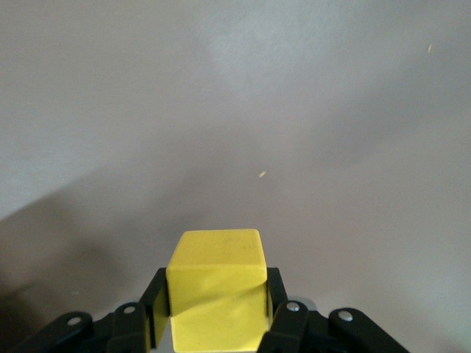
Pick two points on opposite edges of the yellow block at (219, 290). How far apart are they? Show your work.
Physical span ≈ 4.8 cm
Edges: (168, 295), (268, 286)
Apparent span = √((268 − 168)² + (295 − 286)²) = 100 px
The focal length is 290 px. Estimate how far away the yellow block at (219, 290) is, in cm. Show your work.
Distance = focal length × physical span / apparent span = 290 × 4.8 / 100 = 13.9 cm
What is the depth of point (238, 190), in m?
0.367
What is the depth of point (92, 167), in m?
0.350
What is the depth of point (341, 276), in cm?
41.1
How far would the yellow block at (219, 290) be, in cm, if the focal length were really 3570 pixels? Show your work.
Distance = focal length × physical span / apparent span = 3570 × 4.8 / 100 = 171.4 cm
